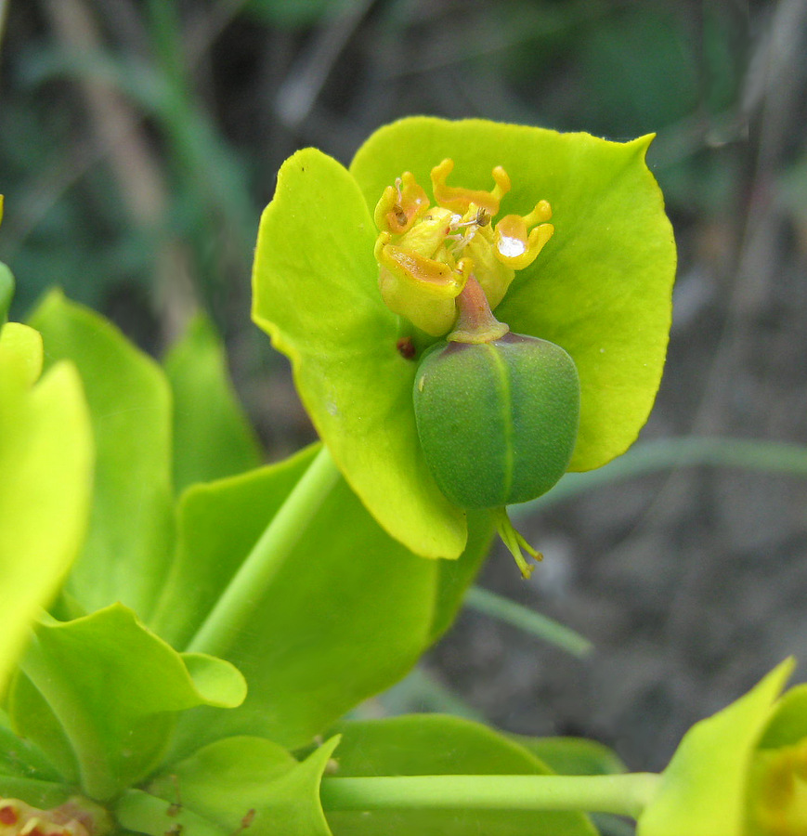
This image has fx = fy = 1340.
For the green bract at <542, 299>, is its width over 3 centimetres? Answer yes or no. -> No.
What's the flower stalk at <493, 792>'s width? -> Close to 0.1 centimetres.
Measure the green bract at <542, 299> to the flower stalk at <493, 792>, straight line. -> ~1.8 centimetres
